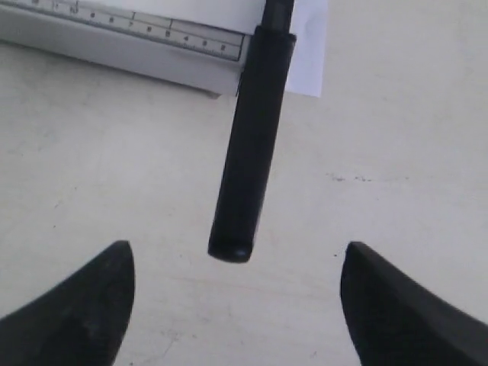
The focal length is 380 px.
Please give distance of the black handle at (258, 110) from the paper at (239, 15).
A. 0.081m
B. 0.041m
A

open gripper how much for the black handle at (258, 110)?
0.018m

The paper at (239, 15) or the black handle at (258, 110): which one is farther away from the camera?
A. the black handle
B. the paper
B

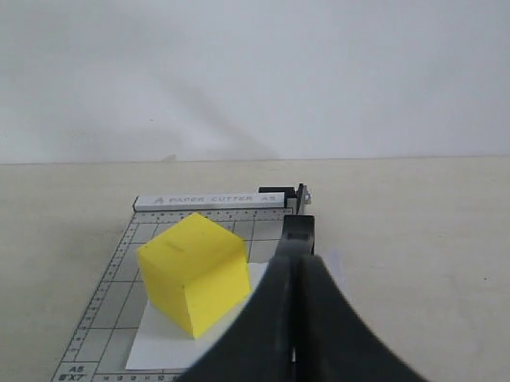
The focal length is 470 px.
Please give distance of the paper at (160, 346) from the cube at (192, 267).
A. 0.070m
B. 0.124m
C. 0.022m
D. 0.039m
A

open gripper how much for the cube at (192, 267)?
A. 0.094m
B. 0.145m
C. 0.222m
D. 0.061m
A

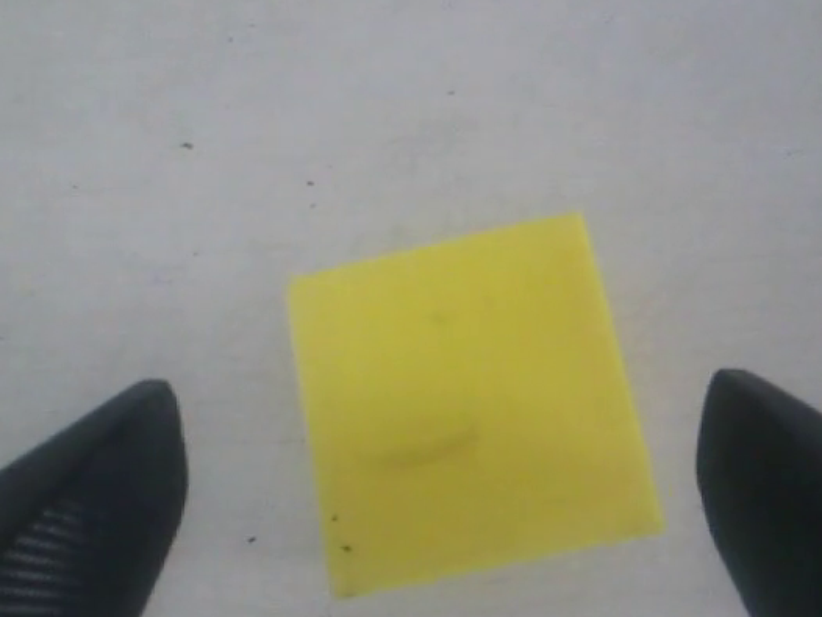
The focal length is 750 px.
open gripper how much for the yellow cube at (477, 435)?
A. 0.062m
B. 0.127m
C. 0.030m
D. 0.014m
A

